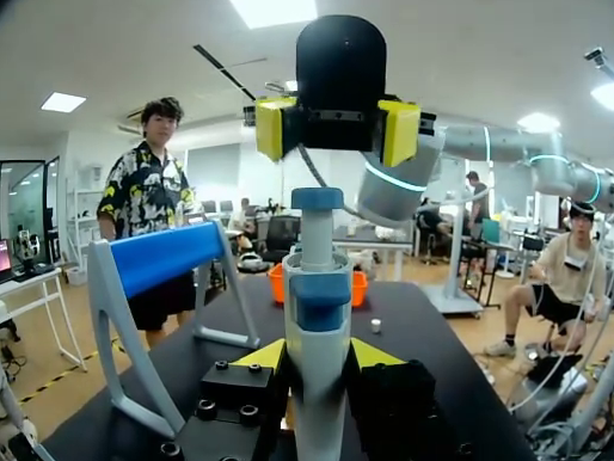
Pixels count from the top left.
**Question:** Which of the point at <261, 71> or the point at <381, 56> is the shorter distance from the camera?
**Answer:** the point at <381, 56>

**Question:** How far off is the pipette stand at <166, 260> from whoever took this picture?
**Answer:** 0.32 m

**Question:** The point at <197, 164> and the point at <464, 289>: which one is nearer to the camera?
**Answer:** the point at <464, 289>

**Question:** Which of the point at <356, 239> and the point at <366, 117> is at the front, depth-wise?
**Answer:** the point at <366, 117>

**Question:** How far from the camera would you say the point at <198, 140> is?
**Answer:** 5.09 m

**Question:** If you measured straight from the point at <366, 117> to the pipette stand at <166, 260> with a ruler, what would you get?
**Answer:** 0.31 m

**Question:** How far is the point at <356, 239> from the point at <464, 289>?
**Answer:** 1.90 m

